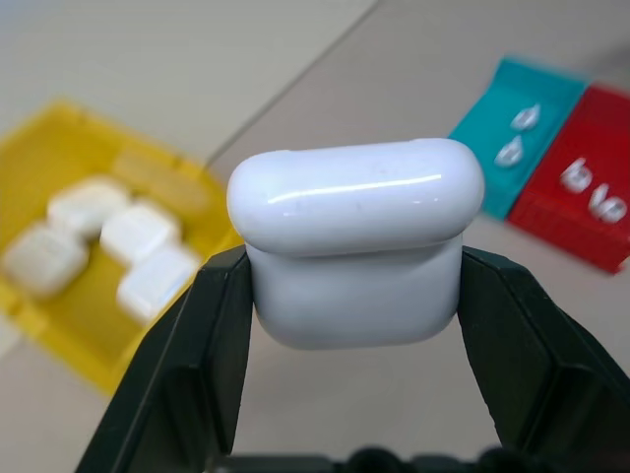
Does the white case measure less than 0.03 metres from side to side?
(1) Yes
(2) No
Answer:
(2)
The white case is how far from the camera?
(1) 0.077 metres
(2) 0.250 metres
(3) 0.114 metres
(4) 0.169 metres
Answer:
(1)
